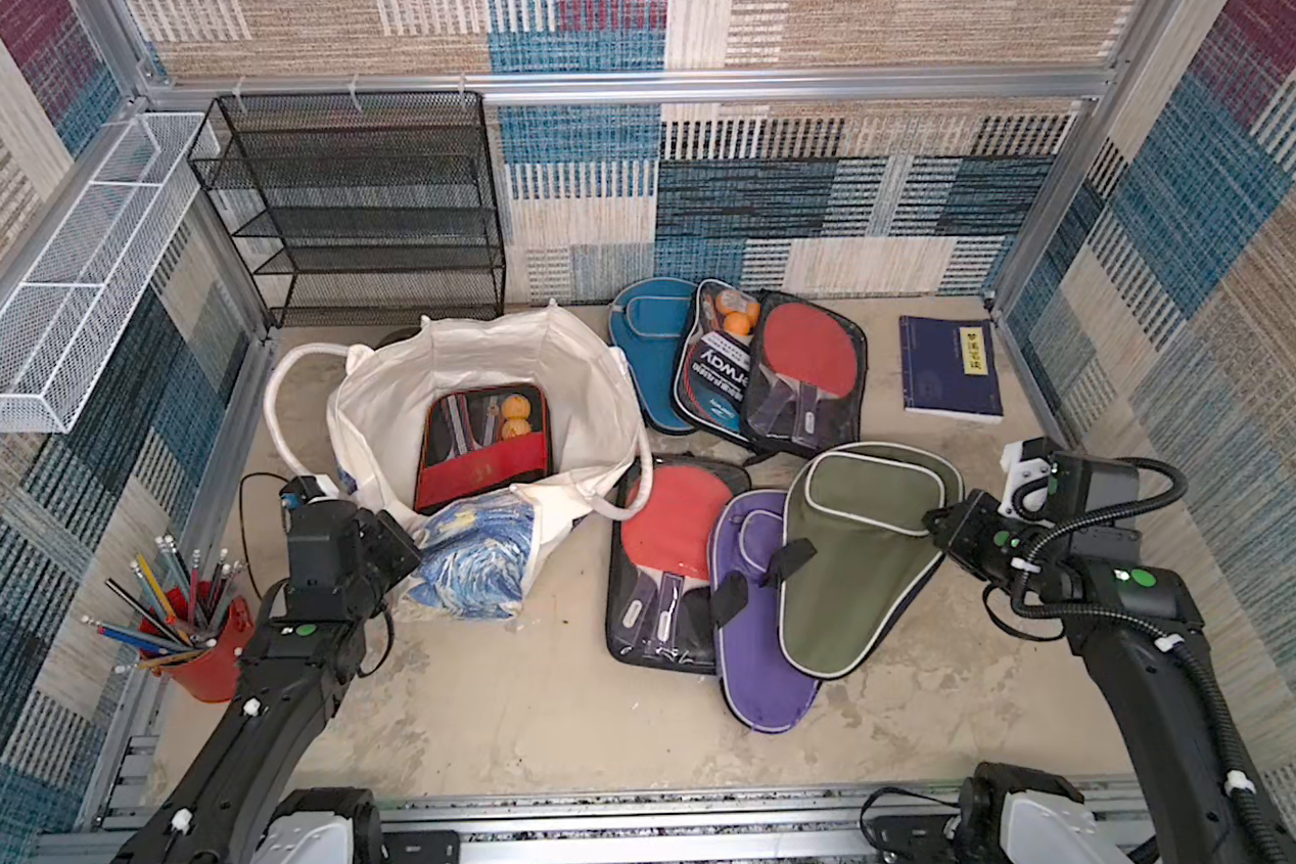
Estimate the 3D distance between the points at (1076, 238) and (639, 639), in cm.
81.3
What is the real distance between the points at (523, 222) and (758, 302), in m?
0.37
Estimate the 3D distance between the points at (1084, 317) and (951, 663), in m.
0.52
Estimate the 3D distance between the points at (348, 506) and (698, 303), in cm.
61.7
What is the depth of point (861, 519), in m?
0.83
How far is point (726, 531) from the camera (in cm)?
92.3
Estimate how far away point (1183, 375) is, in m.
0.89
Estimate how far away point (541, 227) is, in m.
1.15
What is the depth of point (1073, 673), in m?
0.87
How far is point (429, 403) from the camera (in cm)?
108.7
